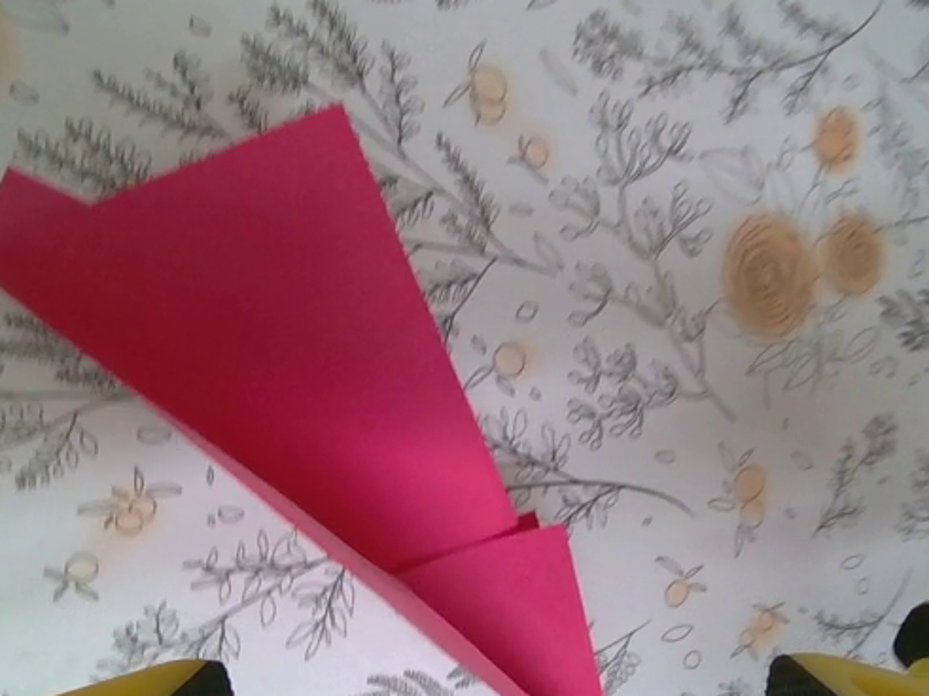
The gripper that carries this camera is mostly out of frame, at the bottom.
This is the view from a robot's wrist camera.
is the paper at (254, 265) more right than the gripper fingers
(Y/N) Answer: N.
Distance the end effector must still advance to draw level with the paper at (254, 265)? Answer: Around 8.7cm to go.
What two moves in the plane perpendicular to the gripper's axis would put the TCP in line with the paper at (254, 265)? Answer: It's 5.2cm left and 3.3cm up in the gripper's frame.
